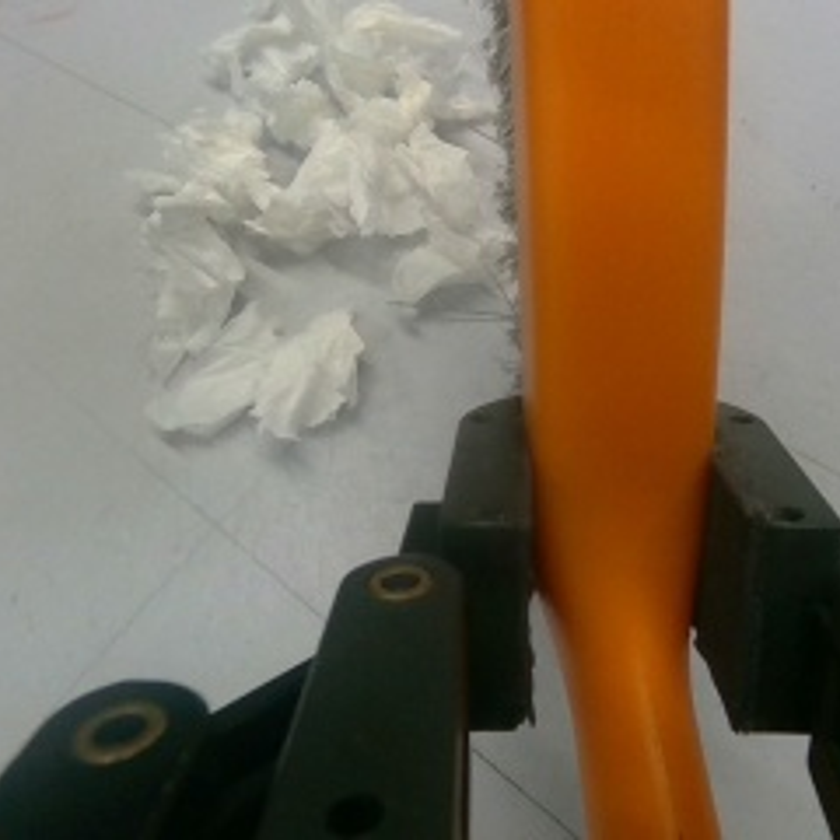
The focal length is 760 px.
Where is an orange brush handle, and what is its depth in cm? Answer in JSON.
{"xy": [617, 61], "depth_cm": 7.9}
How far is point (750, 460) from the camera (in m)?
0.09
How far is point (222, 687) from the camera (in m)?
0.17
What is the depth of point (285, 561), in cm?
18.3
